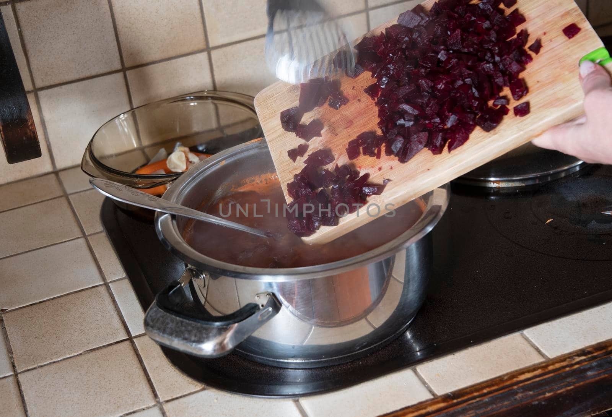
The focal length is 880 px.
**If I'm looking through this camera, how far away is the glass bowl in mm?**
1018 millimeters

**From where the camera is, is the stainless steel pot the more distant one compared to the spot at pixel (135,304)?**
no

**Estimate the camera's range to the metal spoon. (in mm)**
729 millimeters

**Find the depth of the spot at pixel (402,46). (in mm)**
798 millimeters

